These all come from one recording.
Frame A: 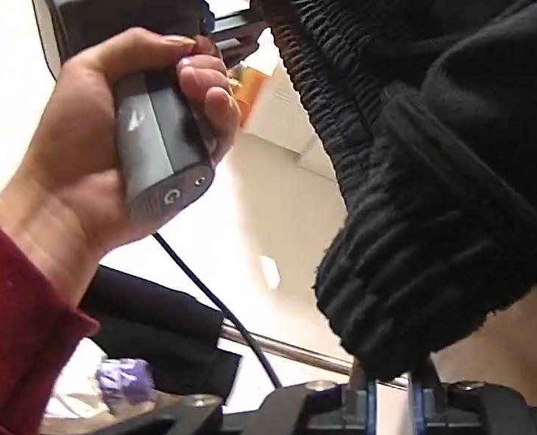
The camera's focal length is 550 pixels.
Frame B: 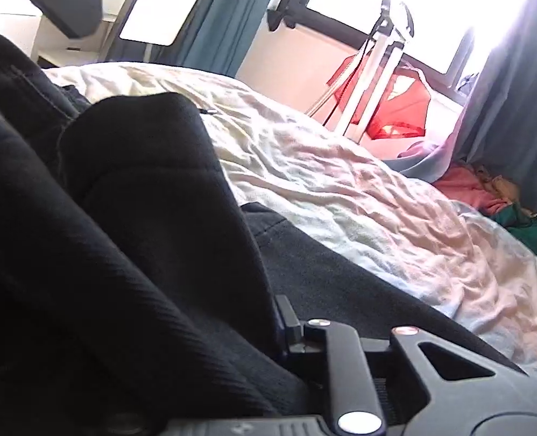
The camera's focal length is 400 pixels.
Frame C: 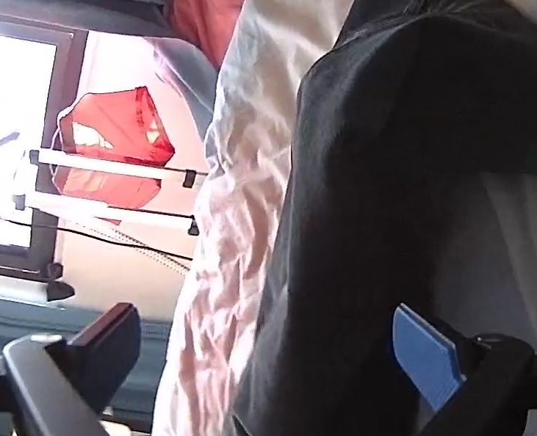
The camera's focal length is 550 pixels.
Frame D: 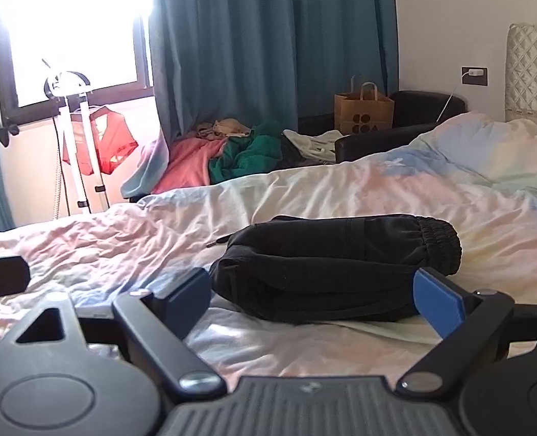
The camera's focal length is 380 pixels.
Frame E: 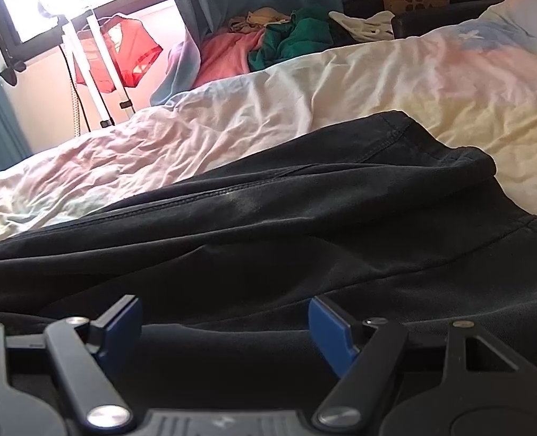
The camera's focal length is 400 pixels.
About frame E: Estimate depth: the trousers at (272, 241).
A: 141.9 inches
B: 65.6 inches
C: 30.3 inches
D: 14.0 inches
D
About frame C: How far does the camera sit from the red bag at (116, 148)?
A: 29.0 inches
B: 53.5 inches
B
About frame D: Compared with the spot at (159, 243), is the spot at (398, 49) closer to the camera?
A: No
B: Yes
A
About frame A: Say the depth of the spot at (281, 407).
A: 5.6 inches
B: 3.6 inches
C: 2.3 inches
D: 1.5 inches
B
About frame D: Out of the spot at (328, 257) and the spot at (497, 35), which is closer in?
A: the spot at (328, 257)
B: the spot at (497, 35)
A
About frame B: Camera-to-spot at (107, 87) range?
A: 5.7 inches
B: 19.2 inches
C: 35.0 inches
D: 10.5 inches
B
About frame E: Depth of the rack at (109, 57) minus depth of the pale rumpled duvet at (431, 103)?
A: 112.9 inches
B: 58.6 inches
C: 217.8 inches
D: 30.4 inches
D
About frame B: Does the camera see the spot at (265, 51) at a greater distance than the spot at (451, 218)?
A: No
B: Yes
B
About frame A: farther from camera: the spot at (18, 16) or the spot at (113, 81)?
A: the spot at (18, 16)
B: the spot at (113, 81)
A
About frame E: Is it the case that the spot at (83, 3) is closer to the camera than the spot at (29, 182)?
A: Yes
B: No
B
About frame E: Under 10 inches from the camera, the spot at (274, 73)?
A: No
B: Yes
A
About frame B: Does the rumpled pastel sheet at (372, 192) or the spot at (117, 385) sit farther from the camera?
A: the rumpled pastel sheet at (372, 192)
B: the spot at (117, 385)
A
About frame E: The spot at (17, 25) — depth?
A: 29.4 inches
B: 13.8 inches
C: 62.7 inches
C
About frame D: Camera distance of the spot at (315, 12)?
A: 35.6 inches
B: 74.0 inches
B
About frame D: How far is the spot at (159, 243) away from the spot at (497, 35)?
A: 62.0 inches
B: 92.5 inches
A
